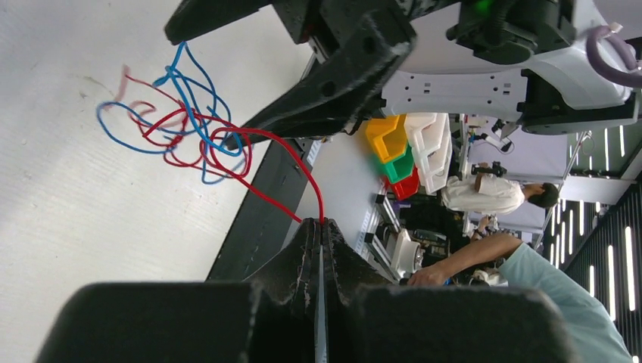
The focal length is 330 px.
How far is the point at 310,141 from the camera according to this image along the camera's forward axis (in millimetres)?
611

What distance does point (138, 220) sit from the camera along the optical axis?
0.33 meters

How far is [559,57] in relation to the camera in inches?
10.35

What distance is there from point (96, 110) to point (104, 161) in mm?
45

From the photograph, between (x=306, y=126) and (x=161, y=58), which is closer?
(x=306, y=126)

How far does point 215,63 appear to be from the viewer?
394 millimetres

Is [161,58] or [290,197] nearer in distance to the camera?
[161,58]

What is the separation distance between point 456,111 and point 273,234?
342 mm

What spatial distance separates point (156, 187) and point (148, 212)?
0.03 metres

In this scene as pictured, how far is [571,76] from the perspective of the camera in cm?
30.1

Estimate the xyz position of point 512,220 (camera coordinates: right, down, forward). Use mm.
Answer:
(2388, 449, 4174)

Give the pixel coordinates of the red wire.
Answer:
(320, 198)

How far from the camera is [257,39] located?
1.489 feet

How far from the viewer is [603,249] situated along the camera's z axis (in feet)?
12.07

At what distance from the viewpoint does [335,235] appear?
0.12 meters

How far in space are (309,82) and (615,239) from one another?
15.531 ft

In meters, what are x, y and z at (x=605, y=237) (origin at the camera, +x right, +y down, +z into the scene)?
(3.180, 0.590, 3.693)

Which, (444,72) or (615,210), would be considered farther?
(615,210)
